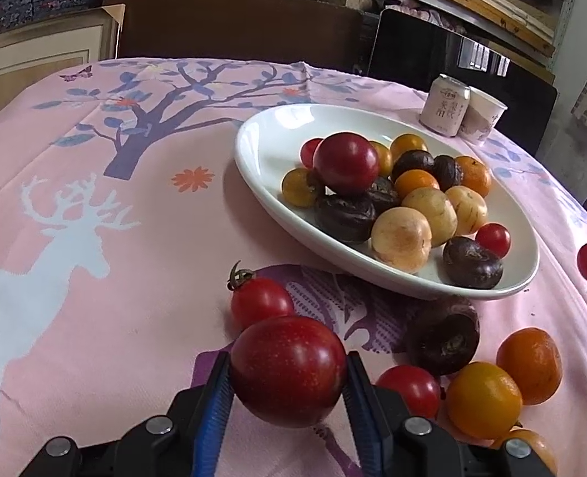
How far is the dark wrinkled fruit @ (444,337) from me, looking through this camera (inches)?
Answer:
5.9 in
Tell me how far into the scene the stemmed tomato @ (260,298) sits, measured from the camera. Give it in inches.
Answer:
5.9 in
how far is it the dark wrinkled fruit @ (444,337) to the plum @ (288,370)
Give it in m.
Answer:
0.095 m
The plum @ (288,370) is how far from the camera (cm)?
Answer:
9.2 cm
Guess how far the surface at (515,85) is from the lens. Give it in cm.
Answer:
116.1 cm
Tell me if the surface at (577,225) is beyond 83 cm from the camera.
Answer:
no
